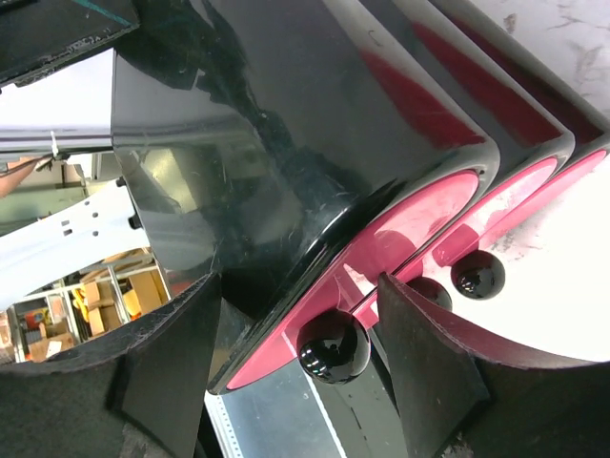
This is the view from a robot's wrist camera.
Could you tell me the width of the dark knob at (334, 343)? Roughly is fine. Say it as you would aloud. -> Three centimetres
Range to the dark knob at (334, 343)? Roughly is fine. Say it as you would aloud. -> Fourteen centimetres
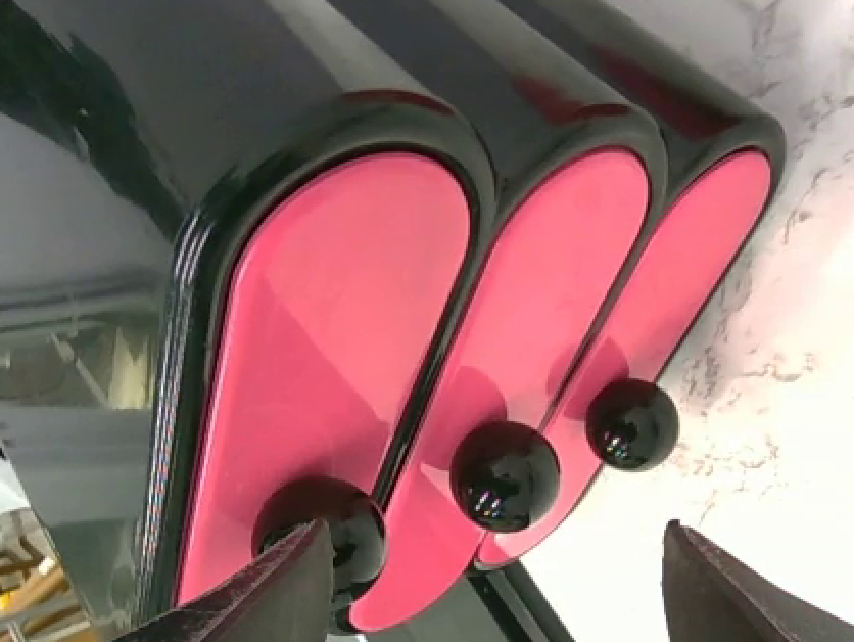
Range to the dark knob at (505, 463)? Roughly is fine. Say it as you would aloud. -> Twenty-one centimetres
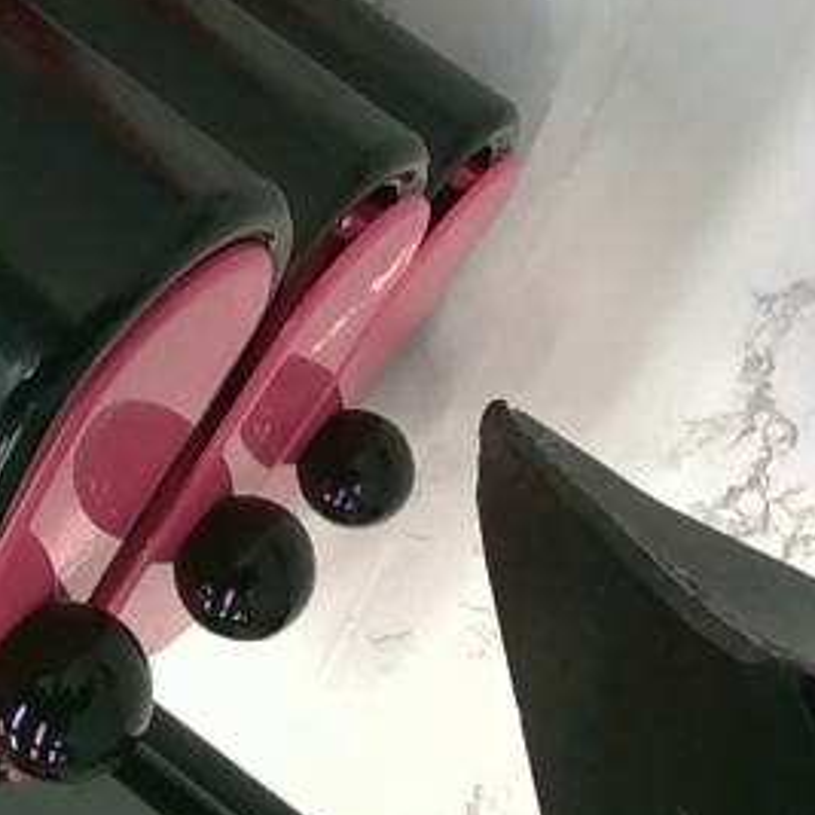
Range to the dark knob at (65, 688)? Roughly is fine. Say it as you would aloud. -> Twenty centimetres
